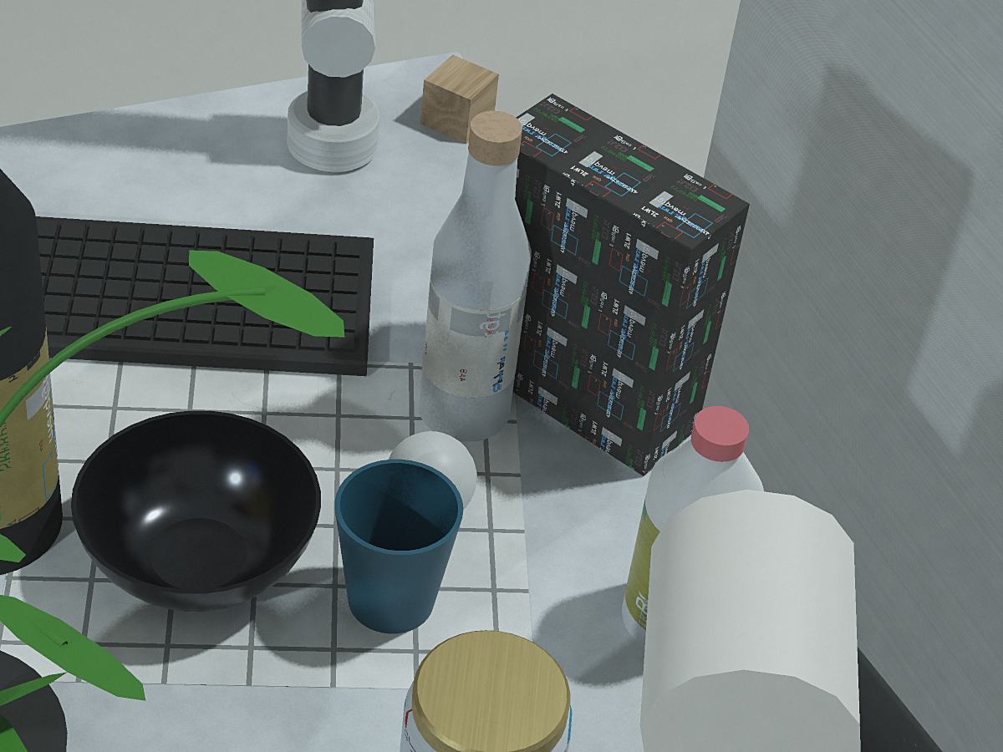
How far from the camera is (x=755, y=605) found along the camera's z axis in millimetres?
801

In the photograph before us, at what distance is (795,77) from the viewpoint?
1641mm

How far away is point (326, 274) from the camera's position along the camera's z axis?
4.471 feet

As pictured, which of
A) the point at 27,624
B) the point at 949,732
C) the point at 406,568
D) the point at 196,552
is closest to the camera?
the point at 27,624

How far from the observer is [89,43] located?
2.638m

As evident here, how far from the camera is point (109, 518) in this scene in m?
1.184

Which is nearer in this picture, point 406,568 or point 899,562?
point 406,568

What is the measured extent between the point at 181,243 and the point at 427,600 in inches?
14.13

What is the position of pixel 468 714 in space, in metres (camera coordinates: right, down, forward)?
(-0.016, 0.164, 0.962)

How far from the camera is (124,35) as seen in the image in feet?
8.725

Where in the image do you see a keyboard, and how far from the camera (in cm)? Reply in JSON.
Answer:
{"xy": [211, 335], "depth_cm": 131.3}

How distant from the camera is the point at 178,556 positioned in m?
1.188

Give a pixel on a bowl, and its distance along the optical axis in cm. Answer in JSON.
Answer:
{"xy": [196, 509], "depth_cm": 121.5}

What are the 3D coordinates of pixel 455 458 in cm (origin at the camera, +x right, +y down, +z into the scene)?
(-2.7, 5.0, 120.0)

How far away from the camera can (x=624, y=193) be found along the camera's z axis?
3.857 feet

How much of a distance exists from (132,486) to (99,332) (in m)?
0.435

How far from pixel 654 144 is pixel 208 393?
1395 mm

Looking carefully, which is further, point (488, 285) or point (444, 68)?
point (444, 68)

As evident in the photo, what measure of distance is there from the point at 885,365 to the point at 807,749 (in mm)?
833
